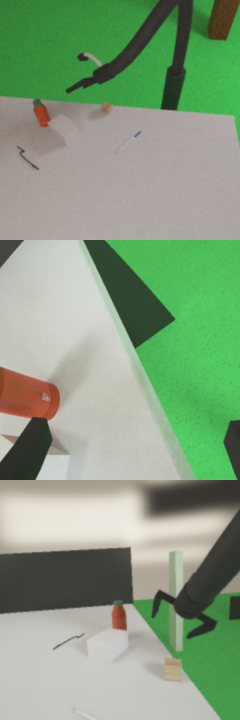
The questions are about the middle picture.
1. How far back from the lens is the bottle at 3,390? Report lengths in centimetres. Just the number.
20.3
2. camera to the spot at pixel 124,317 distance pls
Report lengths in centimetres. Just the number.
97.0
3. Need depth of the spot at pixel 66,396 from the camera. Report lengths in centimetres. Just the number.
25.8
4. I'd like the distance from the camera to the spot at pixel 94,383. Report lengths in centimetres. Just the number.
23.9
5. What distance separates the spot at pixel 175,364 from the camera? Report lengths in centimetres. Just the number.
103.6
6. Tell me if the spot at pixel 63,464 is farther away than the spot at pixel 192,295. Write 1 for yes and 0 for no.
0
